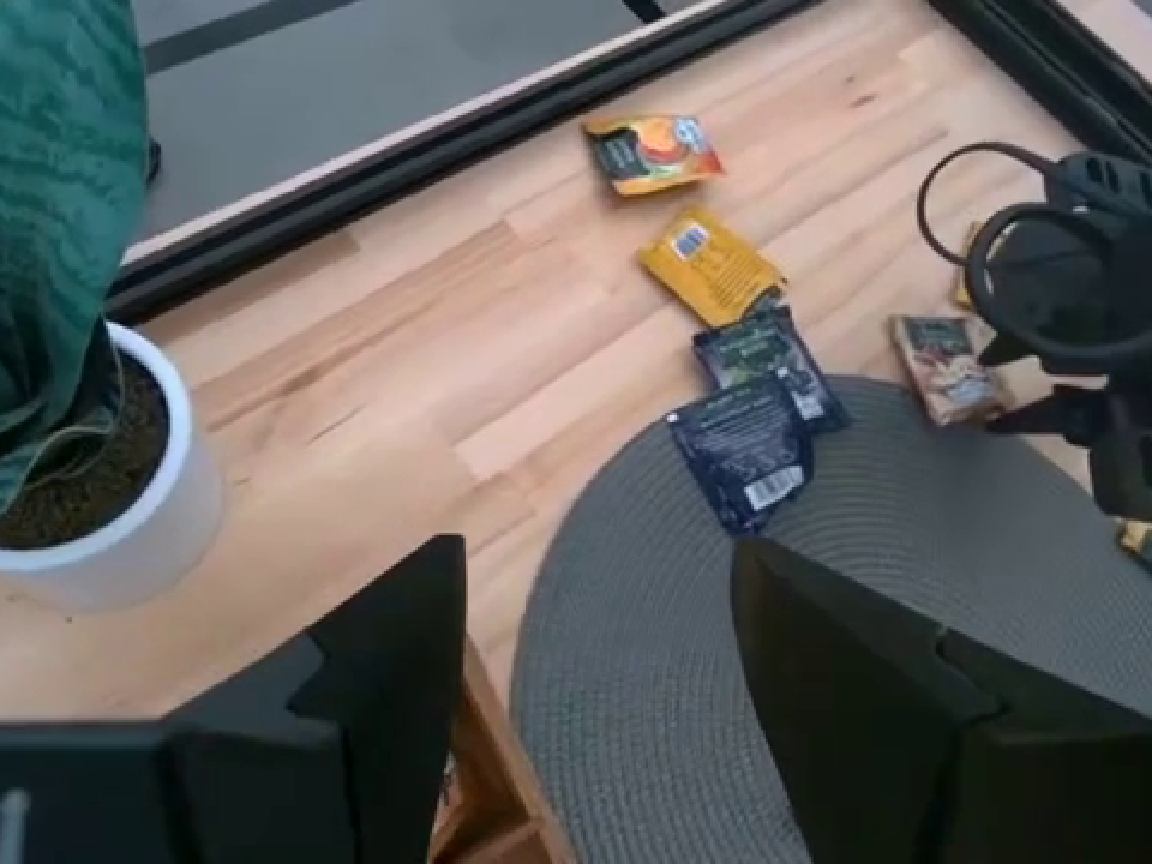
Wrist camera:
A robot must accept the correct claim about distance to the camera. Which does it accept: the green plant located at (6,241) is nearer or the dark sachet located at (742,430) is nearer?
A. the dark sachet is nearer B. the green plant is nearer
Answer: B
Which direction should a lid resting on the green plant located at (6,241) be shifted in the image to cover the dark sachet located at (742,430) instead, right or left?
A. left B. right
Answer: B
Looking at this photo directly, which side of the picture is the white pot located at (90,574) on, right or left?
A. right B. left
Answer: B
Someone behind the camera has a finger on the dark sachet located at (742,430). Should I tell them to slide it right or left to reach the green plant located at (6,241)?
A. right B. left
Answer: B
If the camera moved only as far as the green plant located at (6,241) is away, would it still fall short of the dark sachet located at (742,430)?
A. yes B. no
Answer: A
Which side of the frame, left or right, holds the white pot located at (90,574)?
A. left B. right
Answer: A
